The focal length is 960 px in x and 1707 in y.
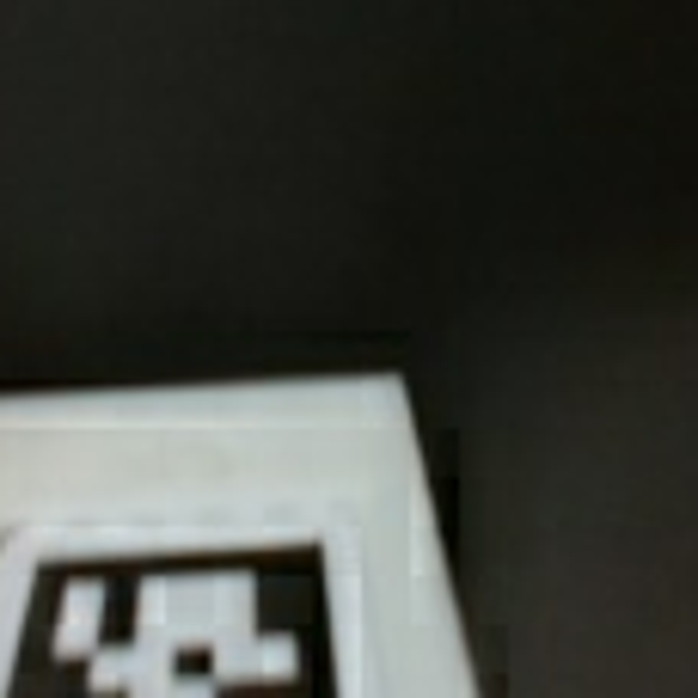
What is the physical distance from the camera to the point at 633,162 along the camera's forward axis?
88 millimetres

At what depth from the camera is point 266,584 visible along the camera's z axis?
0.067 m

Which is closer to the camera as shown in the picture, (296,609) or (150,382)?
(296,609)

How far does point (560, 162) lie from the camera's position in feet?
0.286

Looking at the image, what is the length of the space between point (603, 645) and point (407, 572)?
3.5 cm

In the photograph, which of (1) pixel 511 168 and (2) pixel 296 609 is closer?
(2) pixel 296 609

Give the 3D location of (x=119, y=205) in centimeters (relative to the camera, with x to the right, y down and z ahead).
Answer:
(-2.0, -0.7, 8.3)

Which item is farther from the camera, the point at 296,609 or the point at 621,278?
the point at 621,278

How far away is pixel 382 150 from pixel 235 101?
1.3 centimetres

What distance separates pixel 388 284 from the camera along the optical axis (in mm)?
87

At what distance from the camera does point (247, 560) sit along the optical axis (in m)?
0.069

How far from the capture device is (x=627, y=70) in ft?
0.283

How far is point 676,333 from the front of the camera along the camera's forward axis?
0.091 meters

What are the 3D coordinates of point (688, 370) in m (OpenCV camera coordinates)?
(0.031, 0.001, 0.092)

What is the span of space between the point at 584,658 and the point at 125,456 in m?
0.047

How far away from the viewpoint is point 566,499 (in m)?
0.093

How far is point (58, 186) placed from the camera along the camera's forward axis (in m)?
0.082

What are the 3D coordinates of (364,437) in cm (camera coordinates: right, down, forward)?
(0.1, 0.4, 8.1)

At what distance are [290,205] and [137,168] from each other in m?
0.013

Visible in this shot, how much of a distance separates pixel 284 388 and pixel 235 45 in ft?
0.057
